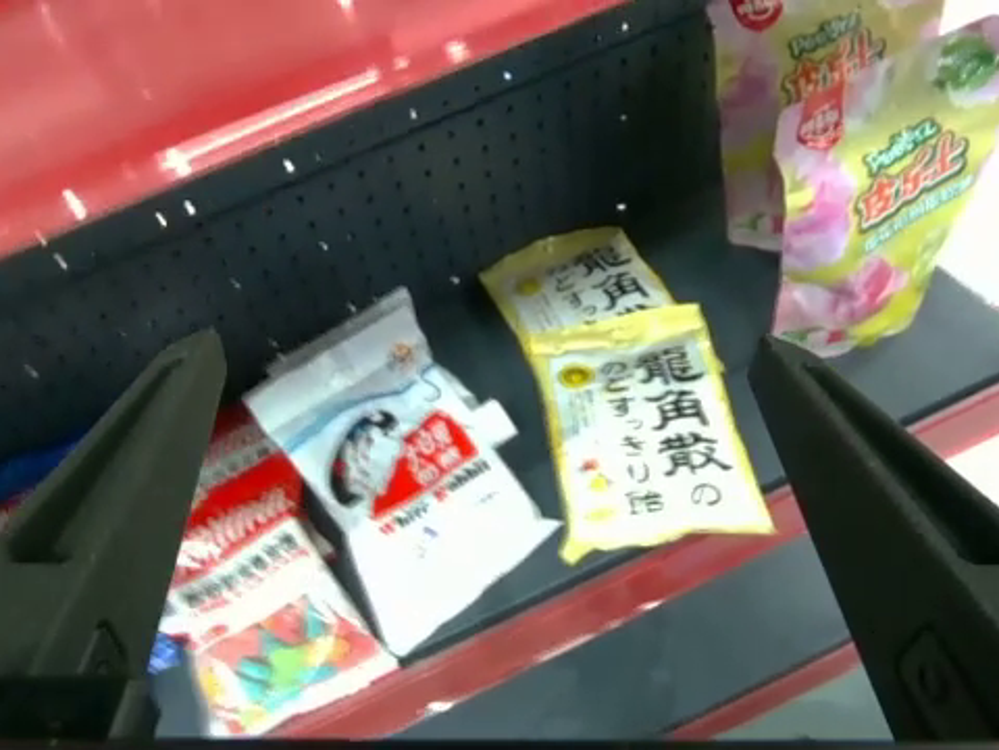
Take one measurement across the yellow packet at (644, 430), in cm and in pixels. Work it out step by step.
Physical span ≈ 12.3 cm
Endpoints: (551, 446), (730, 417)
Apparent span = √((730 − 551)² + (446 − 417)²) = 181 px
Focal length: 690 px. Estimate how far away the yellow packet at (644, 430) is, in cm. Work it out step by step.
Distance from the camera = focal length × physical span ÷ apparent span = 690 × 12.3 ÷ 181 = 46.9 cm
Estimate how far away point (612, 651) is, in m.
0.782
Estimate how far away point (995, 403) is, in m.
0.479
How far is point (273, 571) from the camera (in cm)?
45.3
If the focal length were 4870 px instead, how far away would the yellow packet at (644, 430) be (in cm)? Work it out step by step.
Distance from the camera = focal length × physical span ÷ apparent span = 4870 × 12.3 ÷ 181 = 330.9 cm
